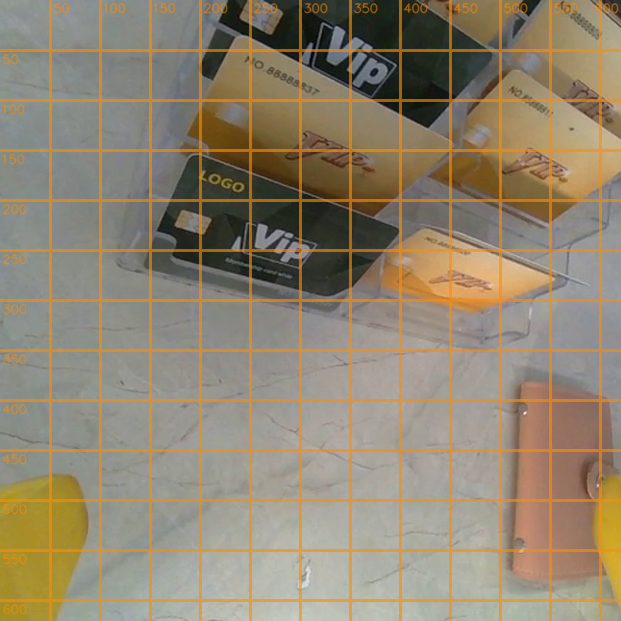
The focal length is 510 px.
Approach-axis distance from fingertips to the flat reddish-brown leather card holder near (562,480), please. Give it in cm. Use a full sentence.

In the pointing direction, the distance still to close between the jaws and the flat reddish-brown leather card holder near (562,480) is 14.5 cm.

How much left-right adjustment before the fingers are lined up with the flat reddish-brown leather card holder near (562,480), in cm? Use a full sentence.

The arm's lateral step to align the jaws with the flat reddish-brown leather card holder near (562,480) is 12.7 cm to the right.

